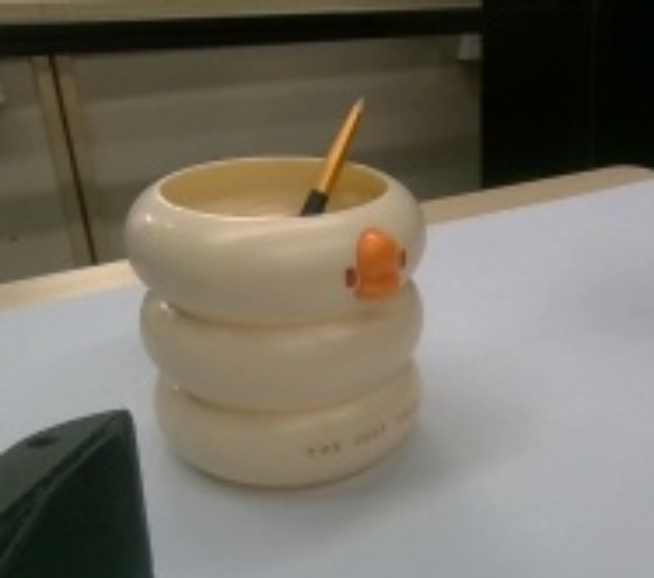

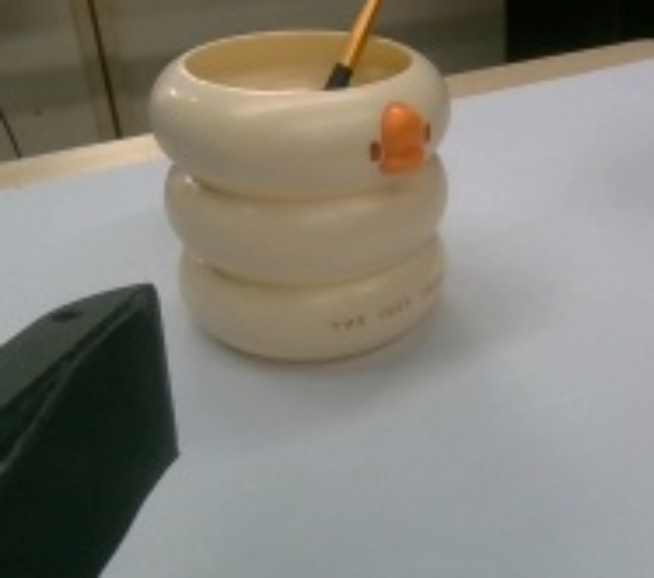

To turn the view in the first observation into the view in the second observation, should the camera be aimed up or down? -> down
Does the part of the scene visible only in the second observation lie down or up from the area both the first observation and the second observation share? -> down
